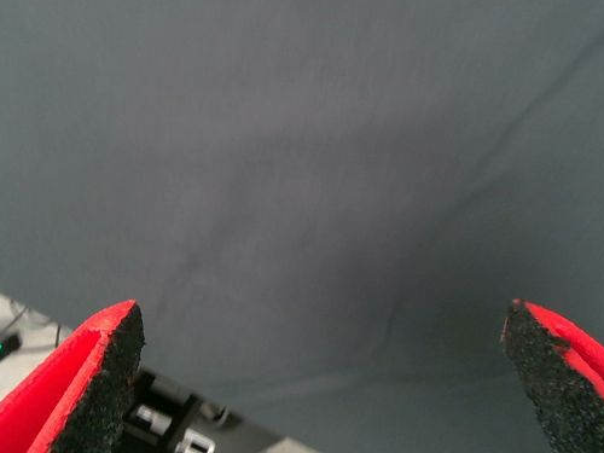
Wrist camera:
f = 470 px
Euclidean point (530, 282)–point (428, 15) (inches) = 5
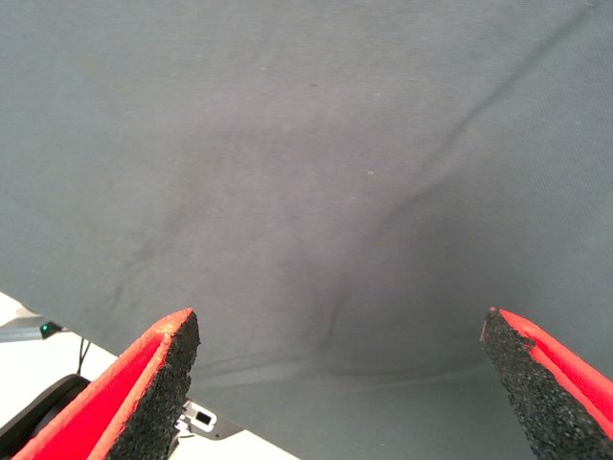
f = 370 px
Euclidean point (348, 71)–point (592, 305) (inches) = 6
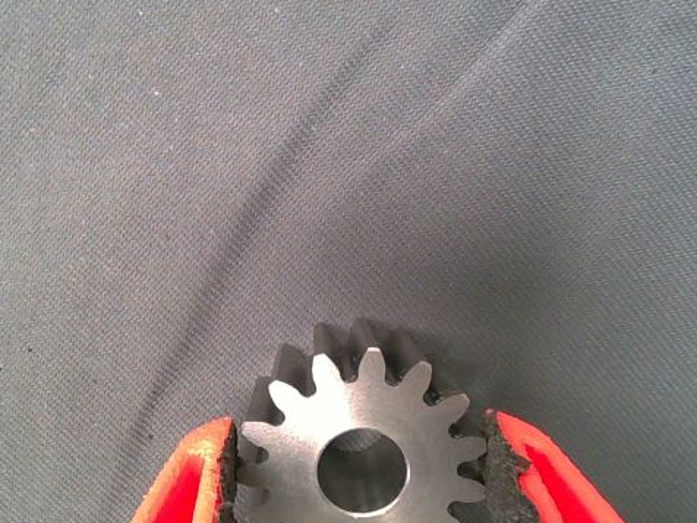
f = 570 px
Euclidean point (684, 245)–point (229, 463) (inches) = 4
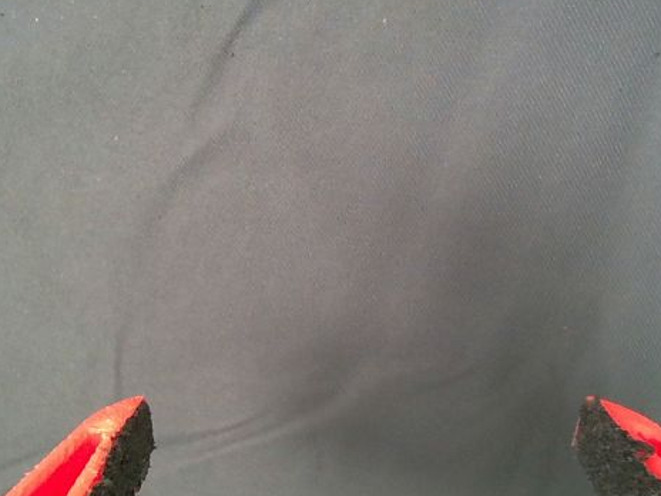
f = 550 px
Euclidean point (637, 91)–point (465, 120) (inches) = 2
